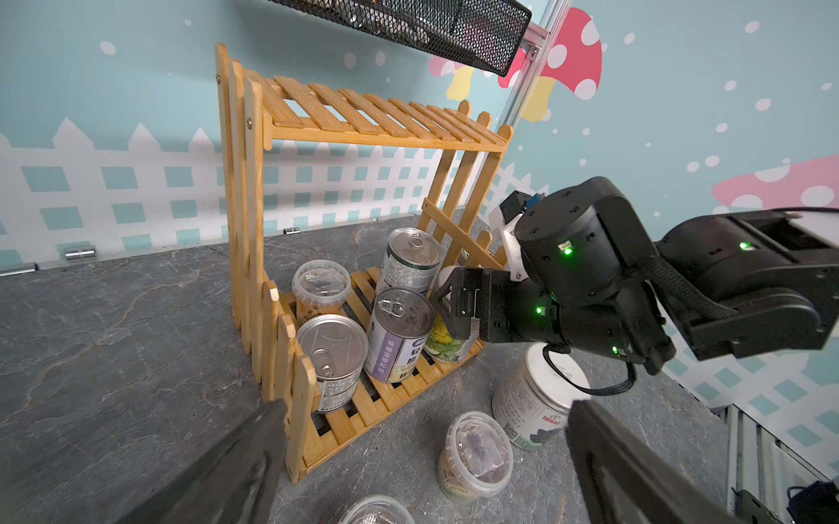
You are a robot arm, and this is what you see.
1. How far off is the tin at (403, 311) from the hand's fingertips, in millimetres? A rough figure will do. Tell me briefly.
250 mm, roughly.
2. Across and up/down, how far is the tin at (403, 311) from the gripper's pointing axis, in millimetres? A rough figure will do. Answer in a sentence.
It's 24 mm to the left and 124 mm down in the gripper's frame.
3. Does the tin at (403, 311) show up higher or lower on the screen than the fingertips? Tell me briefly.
In the 2D image, the tin at (403, 311) appears higher than the fingertips.
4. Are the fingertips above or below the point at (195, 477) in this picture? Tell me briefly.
The fingertips appear above the point at (195, 477) in the picture.
